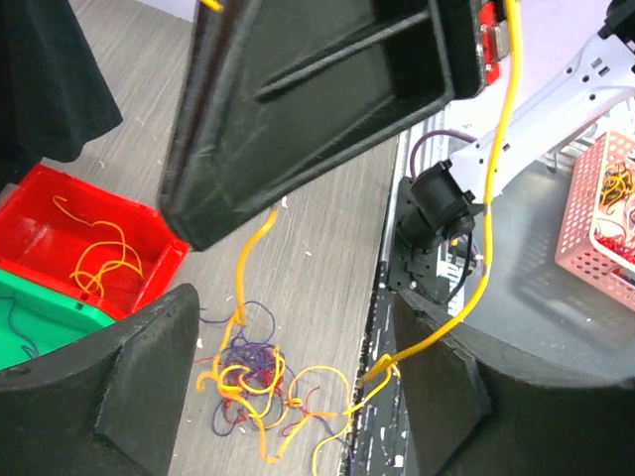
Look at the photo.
Comparing the spot at (57, 329) and the spot at (602, 303), the more distant object is the spot at (602, 303).
Relative to the spot at (172, 192), the spot at (327, 423) is further back by forty centimetres.
The actual distance between the spot at (602, 303) and the spot at (327, 423) is close to forty-nine centimetres.
The estimated depth of the spot at (317, 298) from the camera is fifty-six centimetres.
The range from the camera to the spot at (90, 458) is seven centimetres.
The range from the camera to the spot at (590, 235) is sixty-three centimetres.
Taking depth into account, the spot at (317, 298) and the spot at (590, 235) are forty-one centimetres apart.
